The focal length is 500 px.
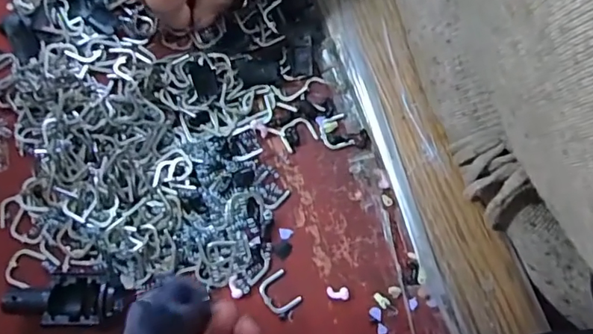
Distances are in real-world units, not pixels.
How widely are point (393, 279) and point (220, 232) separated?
0.301 feet

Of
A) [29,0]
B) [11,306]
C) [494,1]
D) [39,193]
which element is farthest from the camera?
[29,0]

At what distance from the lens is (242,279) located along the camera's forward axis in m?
0.255

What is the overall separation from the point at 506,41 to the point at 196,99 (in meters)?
0.170

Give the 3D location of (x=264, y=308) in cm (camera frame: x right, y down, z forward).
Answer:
(-1.6, 7.1, 25.2)

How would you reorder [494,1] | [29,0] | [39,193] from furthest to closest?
[29,0]
[39,193]
[494,1]

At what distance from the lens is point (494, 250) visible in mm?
248

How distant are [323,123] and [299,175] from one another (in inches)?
1.26

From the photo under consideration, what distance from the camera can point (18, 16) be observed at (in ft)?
0.968

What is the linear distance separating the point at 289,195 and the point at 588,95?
0.541ft

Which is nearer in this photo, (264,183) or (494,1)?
(494,1)

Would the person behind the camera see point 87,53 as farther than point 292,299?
Yes

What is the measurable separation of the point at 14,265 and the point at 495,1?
25.1 centimetres

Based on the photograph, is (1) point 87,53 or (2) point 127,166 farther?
(1) point 87,53

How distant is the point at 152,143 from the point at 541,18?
19.7cm

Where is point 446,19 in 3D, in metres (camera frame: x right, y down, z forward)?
(0.073, -0.071, 0.244)

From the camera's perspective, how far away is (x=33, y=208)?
262mm

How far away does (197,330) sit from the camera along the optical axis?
184 millimetres

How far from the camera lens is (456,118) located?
0.241 m

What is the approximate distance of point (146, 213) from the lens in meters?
0.257

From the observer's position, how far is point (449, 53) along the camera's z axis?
24.2 centimetres

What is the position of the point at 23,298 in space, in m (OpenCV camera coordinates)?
(-0.129, 0.062, 0.237)

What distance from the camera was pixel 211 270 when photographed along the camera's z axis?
10.09 inches
